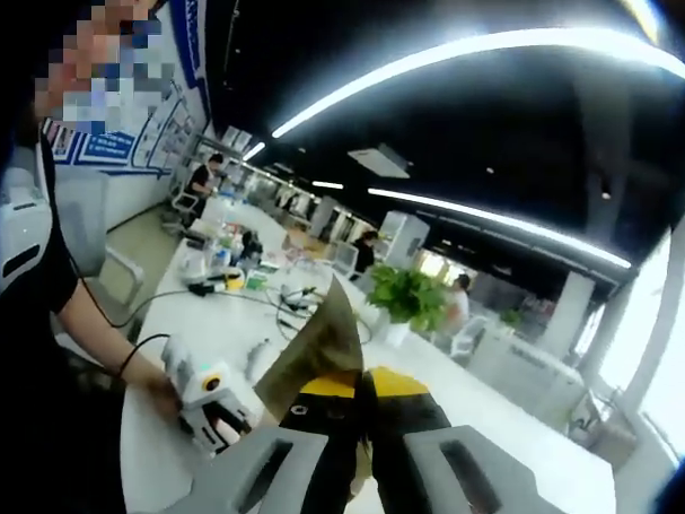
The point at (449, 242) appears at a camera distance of 5.10m.
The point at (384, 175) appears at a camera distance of 4.40m.
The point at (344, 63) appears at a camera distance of 2.12m.
